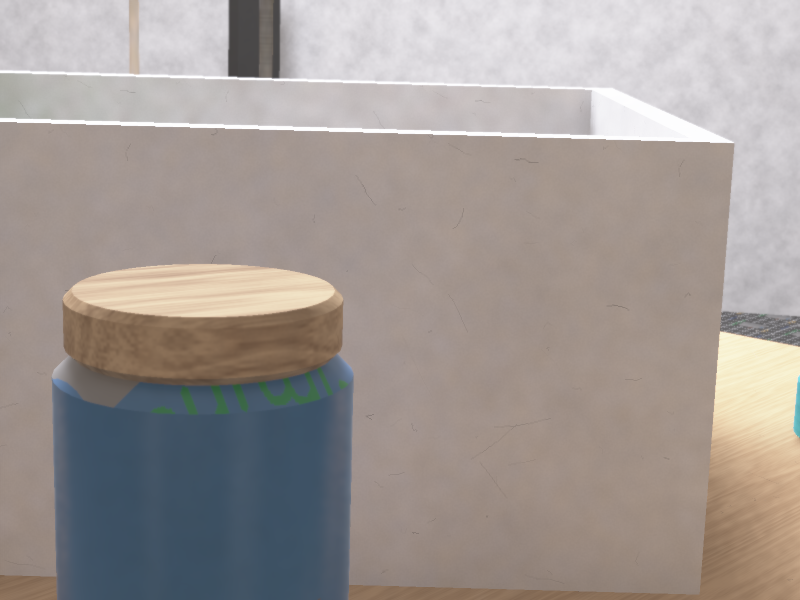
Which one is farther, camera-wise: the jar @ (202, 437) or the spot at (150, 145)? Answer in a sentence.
In terms of distance to the camera, between the jar @ (202, 437) and the spot at (150, 145) the larger belongs to the spot at (150, 145).

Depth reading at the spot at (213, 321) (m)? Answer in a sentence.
The spot at (213, 321) lies at roughly 0.301 m from the camera.

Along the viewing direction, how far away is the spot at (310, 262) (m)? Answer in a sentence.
The camera is separated from the spot at (310, 262) by 0.510 m.

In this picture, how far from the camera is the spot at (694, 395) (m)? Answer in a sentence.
The range from the camera to the spot at (694, 395) is 0.519 m.

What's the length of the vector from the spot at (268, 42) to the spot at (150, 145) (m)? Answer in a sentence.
In the real scene, the spot at (268, 42) and the spot at (150, 145) are separated by 0.504 m, point to point.

